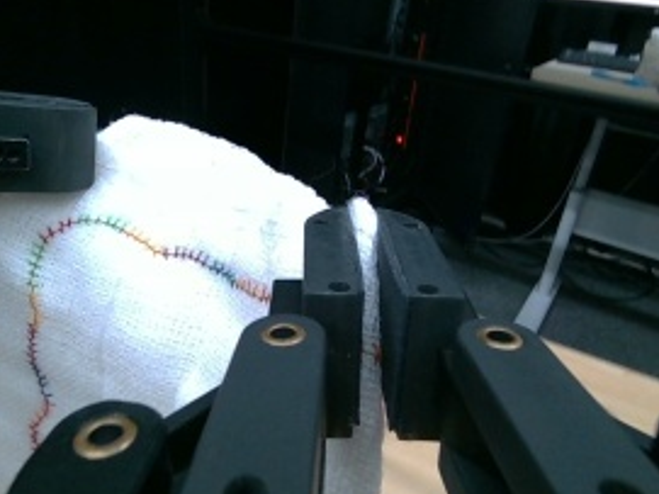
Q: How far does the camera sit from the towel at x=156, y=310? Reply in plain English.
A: The camera sees the towel at x=156, y=310 at a depth of 11.0 cm.
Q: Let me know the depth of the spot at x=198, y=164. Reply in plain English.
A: The distance from the camera to the spot at x=198, y=164 is 14.9 cm.
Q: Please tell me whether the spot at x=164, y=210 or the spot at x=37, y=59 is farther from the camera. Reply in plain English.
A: Checking the spot at x=164, y=210 against the spot at x=37, y=59, the farther from the camera turns out to be the spot at x=37, y=59.
